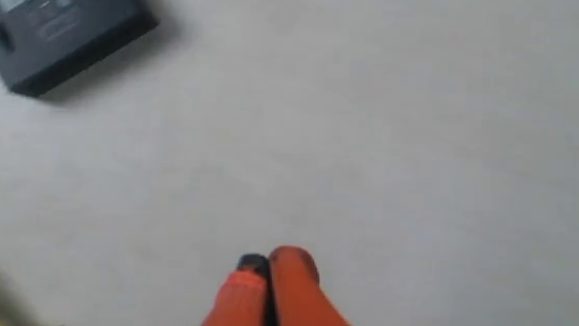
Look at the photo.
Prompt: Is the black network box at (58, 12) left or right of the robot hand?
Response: left

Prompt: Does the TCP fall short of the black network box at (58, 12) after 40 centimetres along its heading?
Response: nope

